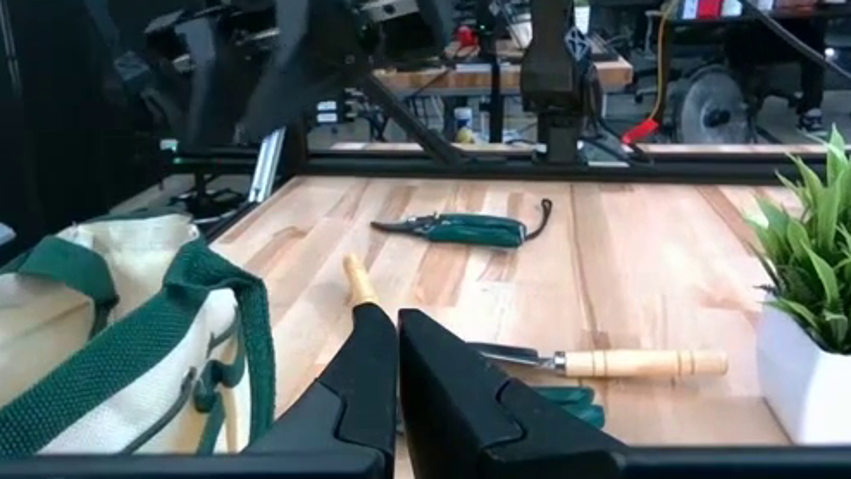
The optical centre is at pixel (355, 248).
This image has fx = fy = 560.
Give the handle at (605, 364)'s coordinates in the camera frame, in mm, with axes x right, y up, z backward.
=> (161, -77, -352)
